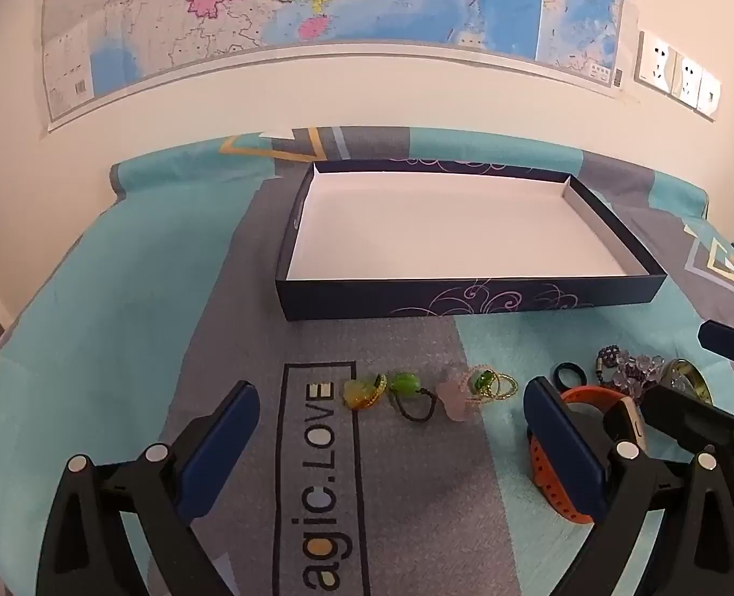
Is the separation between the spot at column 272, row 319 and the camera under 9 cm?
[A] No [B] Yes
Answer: [A]
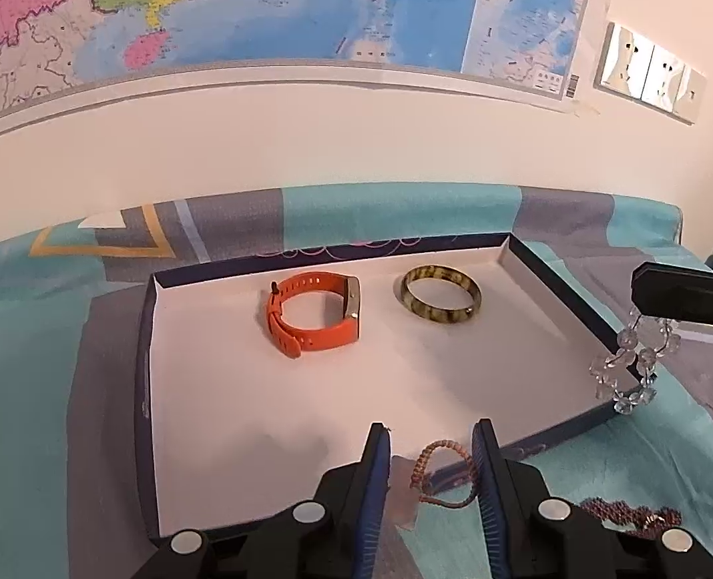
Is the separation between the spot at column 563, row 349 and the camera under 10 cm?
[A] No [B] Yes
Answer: [A]
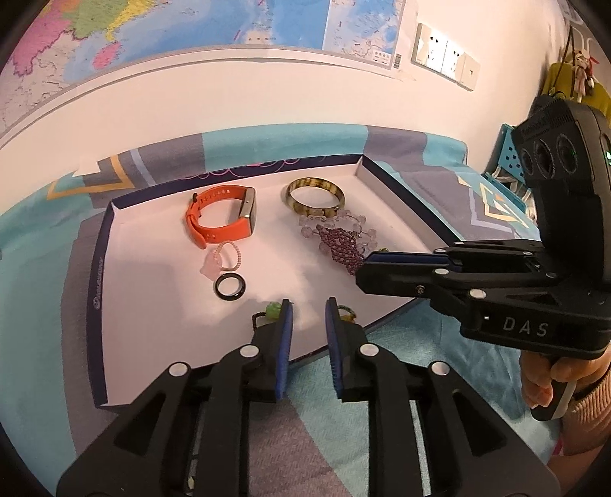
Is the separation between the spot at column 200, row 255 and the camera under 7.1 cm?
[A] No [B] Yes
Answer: [A]
